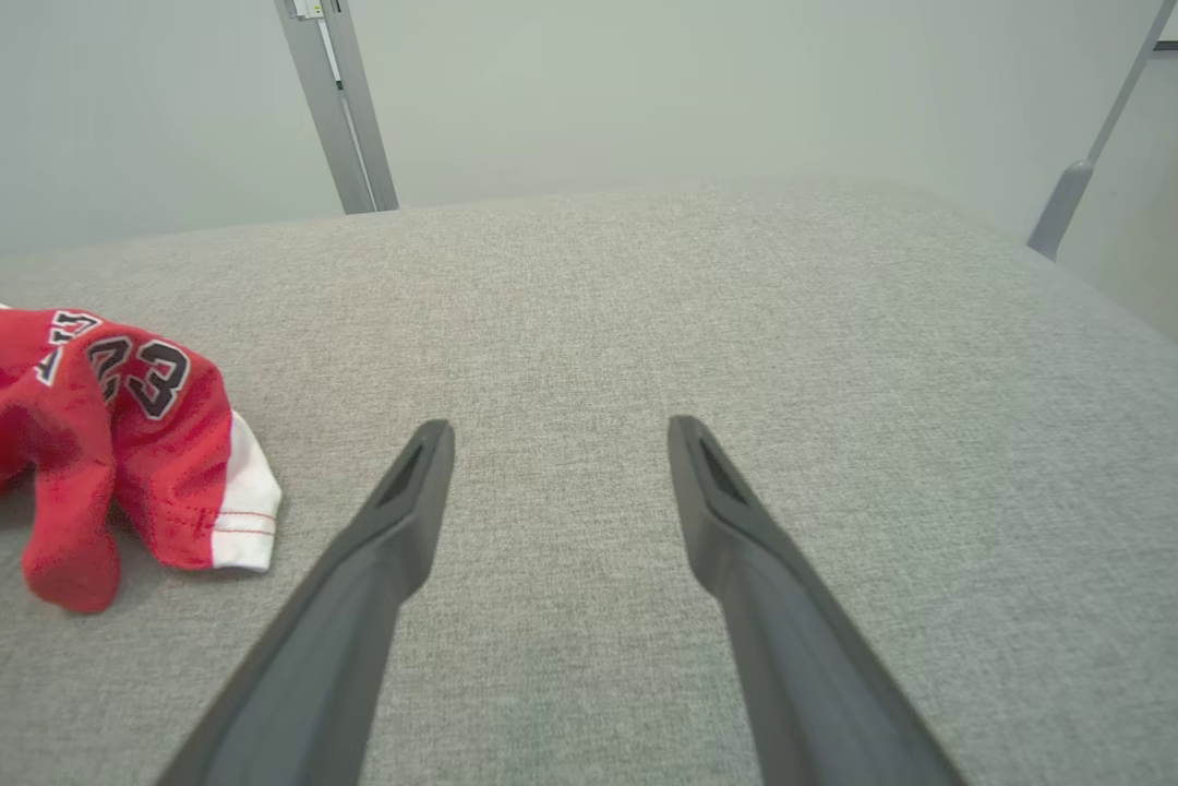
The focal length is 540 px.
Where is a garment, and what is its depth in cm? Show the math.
Location: (107, 411)
Edge pixels: (26, 576), (78, 309)
Size in the image = sqrt((78 - 26)^2 + (576 - 309)^2) = 272 px
Actual size ≈ 8.0 cm
Distance from the camera = focal length * actual size / size in the image = 540 * 8.0 / 272 = 15.9 cm
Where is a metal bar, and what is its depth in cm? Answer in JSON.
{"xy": [281, 733], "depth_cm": 5.5}
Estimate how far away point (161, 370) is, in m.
0.17
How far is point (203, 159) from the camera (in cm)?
66.8
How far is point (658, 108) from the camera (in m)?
0.67
